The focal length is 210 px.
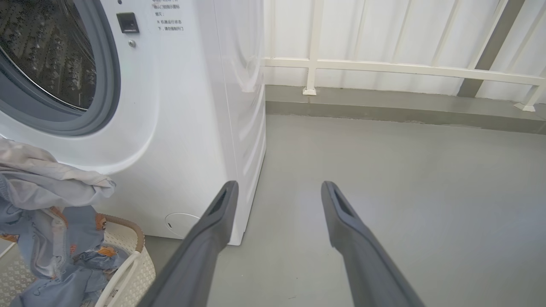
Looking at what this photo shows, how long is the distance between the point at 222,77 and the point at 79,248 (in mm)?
447

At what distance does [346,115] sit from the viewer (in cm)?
107.8

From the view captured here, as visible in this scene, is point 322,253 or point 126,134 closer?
point 126,134

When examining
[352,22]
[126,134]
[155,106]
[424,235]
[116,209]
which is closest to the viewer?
[155,106]

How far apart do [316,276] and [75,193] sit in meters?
0.446

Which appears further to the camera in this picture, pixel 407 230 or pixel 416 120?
pixel 416 120

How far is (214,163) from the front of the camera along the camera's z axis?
320 mm

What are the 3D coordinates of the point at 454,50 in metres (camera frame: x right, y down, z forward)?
(0.874, -0.486, 0.960)

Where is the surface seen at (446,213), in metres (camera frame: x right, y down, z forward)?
(0.490, 0.171, 0.571)

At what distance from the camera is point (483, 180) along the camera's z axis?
0.673m

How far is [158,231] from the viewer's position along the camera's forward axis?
475mm

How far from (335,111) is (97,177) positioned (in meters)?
1.001

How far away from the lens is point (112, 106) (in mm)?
303

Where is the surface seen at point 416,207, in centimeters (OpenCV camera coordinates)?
(41.7, 15.8, 59.2)

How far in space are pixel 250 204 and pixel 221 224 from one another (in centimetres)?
48.3

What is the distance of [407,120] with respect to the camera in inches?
40.75

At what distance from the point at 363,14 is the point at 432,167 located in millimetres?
700

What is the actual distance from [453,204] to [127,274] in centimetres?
80.6

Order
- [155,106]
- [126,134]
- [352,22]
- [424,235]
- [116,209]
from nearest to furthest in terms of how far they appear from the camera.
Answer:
[155,106], [126,134], [116,209], [424,235], [352,22]

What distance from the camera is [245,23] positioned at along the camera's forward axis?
1.175ft

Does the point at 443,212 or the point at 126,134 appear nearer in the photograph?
the point at 126,134

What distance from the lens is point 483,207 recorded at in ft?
1.908

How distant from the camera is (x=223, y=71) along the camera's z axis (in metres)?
0.277
